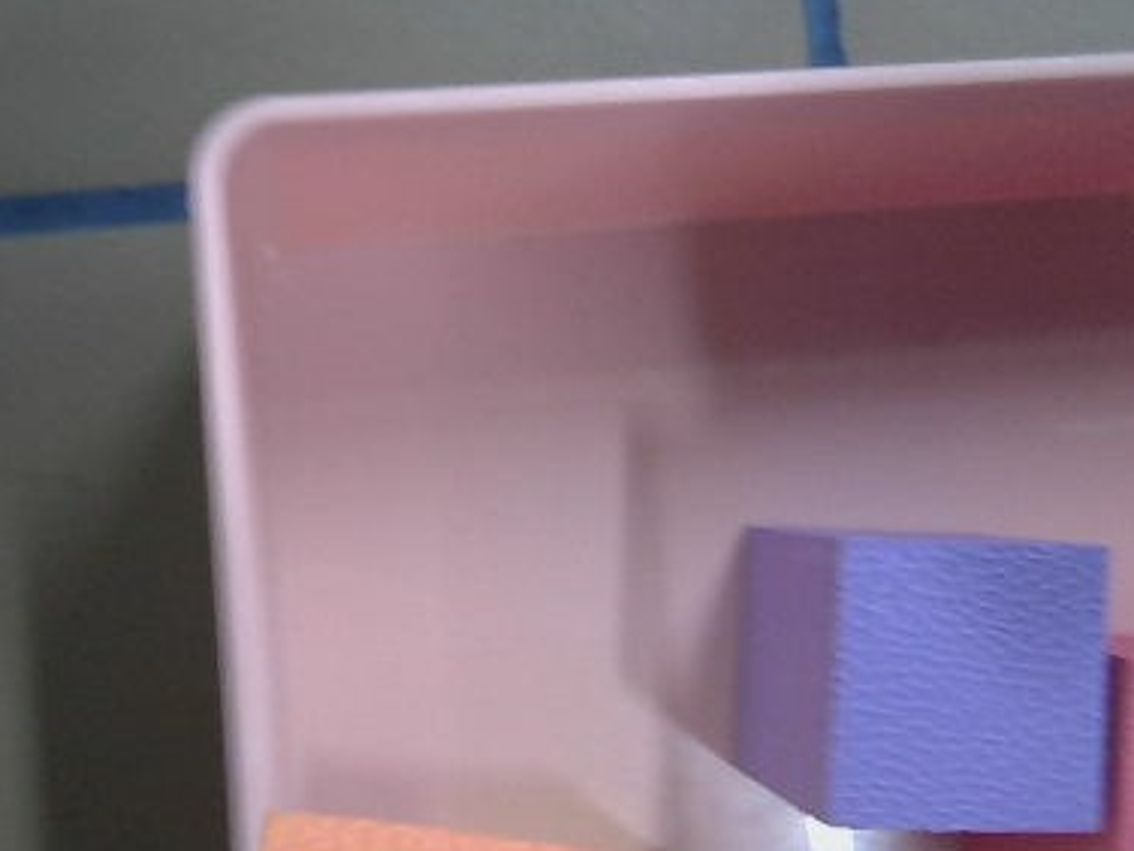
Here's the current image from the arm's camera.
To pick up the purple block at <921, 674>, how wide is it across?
8cm

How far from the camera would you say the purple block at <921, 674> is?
30cm

